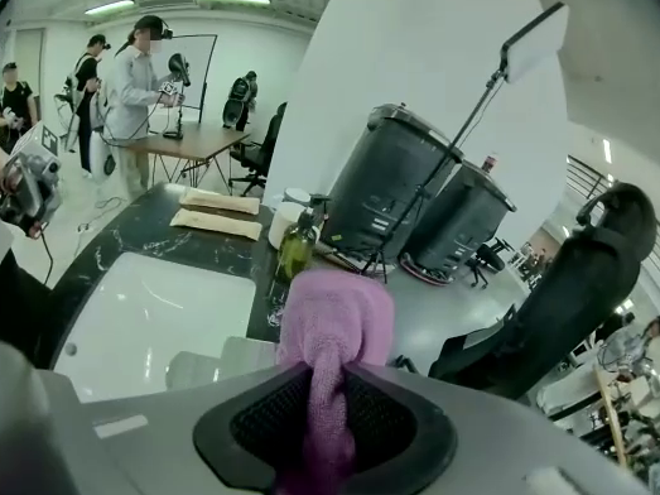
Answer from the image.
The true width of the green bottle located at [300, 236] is 0.06m.
